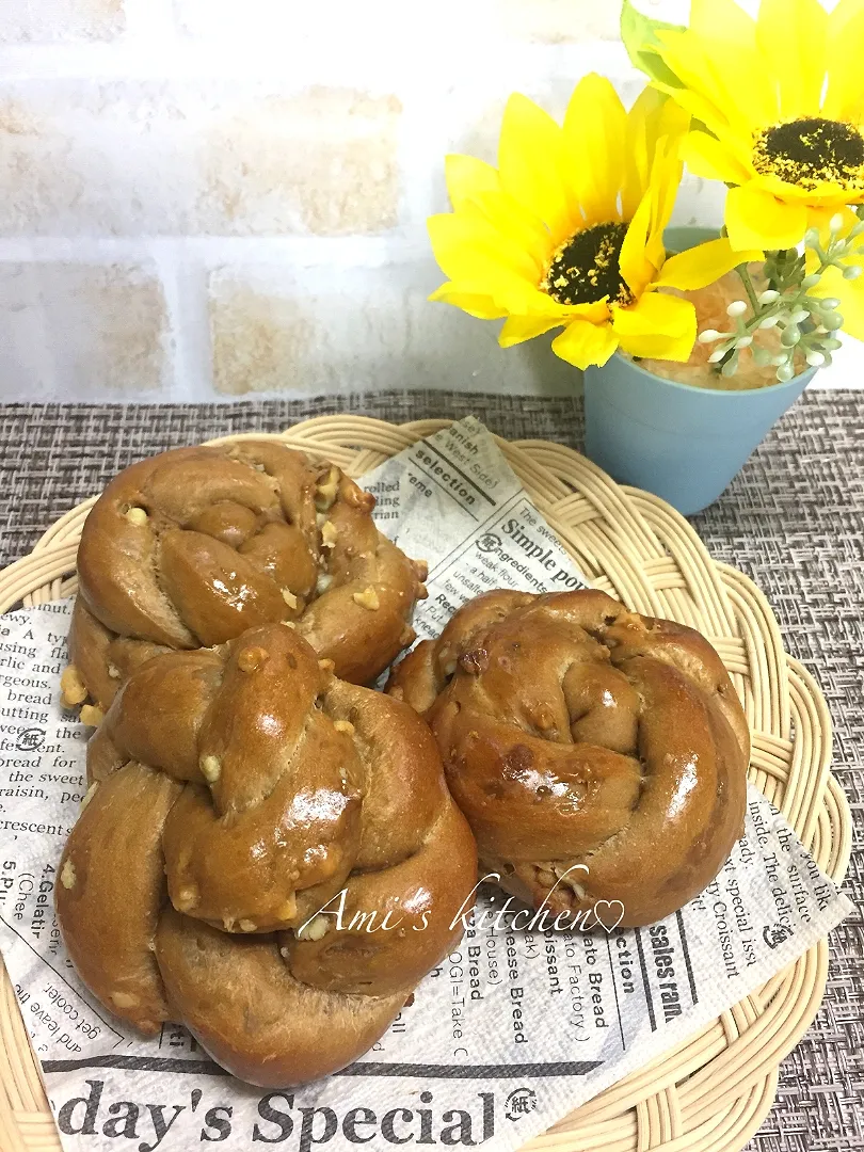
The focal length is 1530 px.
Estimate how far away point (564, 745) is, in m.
0.417
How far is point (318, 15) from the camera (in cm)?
48.9
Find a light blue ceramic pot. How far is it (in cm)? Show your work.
Pixel: (677, 424)
Endpoints: (586, 427), (790, 405)
Size in pixels = √((790 − 586)² + (427 − 405)²) = 205 px
Actual size ≈ 6.8 cm
Distance from the camera = focal length × actual size ÷ size in pixels = 1530 × 6.8 ÷ 205 = 50.8 cm
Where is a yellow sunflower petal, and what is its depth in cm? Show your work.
Pixel: (595, 147)
Endpoints: (593, 73), (596, 222)
Size in pixels = √((596 − 593)² + (222 − 73)²) = 149 px
Actual size ≈ 4.6 cm
Distance from the camera = focal length × actual size ÷ size in pixels = 1530 × 4.6 ÷ 149 = 47.2 cm
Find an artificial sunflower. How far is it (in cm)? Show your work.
Pixel: (576, 228)
Endpoints: (505, 111), (664, 357)
Size in pixels = √((664 − 505)² + (357 − 111)²) = 293 px
Actual size ≈ 8.9 cm
Distance from the camera = focal length × actual size ÷ size in pixels = 1530 × 8.9 ÷ 293 = 46.5 cm
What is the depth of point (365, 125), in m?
0.510
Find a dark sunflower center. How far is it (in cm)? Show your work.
Pixel: (589, 268)
Endpoints: (553, 299), (625, 230)
Size in pixels = √((625 − 553)² + (299 − 230)²) = 100 px
Actual size ≈ 3.0 cm
Distance from the camera = focal length × actual size ÷ size in pixels = 1530 × 3.0 ÷ 100 = 45.9 cm
